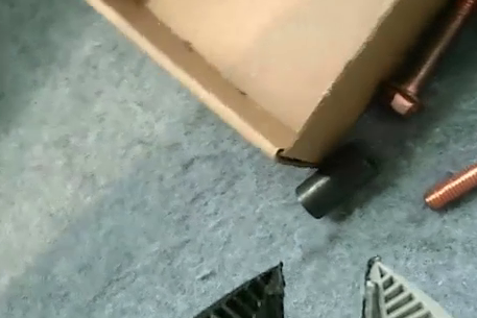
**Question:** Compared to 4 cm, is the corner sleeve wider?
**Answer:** nope

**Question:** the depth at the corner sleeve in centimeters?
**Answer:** 20.0

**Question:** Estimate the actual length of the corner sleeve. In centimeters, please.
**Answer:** 3.5

